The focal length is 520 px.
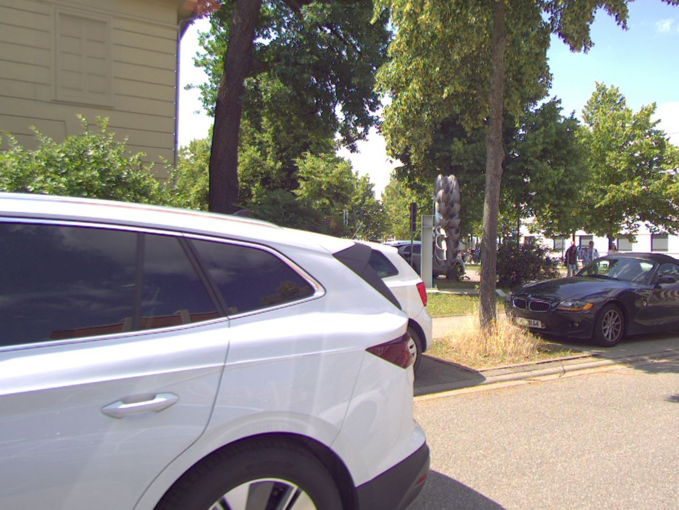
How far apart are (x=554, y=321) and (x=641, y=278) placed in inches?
69.9

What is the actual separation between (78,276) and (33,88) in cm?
1263

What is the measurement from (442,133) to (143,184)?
1183 cm

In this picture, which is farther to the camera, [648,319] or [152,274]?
[648,319]

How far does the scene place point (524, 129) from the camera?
52.4 ft

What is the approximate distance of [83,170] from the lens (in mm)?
7716

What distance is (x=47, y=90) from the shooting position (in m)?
12.4

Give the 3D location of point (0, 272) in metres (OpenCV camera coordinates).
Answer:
(-1.07, 0.05, 1.69)

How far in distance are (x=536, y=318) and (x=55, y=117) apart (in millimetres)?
11470

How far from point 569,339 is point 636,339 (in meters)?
1.00

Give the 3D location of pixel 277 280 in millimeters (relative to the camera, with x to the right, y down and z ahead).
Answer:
(-259, 102, 2237)

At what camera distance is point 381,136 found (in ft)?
23.5

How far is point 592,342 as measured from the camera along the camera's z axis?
7441 millimetres

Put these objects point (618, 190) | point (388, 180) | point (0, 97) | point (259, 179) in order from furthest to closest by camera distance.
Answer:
point (388, 180) > point (259, 179) > point (618, 190) > point (0, 97)

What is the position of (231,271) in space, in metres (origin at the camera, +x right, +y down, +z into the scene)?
(-0.44, 0.06, 2.15)

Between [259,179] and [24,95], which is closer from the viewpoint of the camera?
[24,95]

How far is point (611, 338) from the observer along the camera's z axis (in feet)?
25.0

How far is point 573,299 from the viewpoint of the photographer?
295 inches

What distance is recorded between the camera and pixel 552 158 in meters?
17.0

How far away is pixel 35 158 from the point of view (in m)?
7.79

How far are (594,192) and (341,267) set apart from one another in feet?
93.1

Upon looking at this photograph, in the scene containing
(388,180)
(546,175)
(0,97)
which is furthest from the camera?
(388,180)
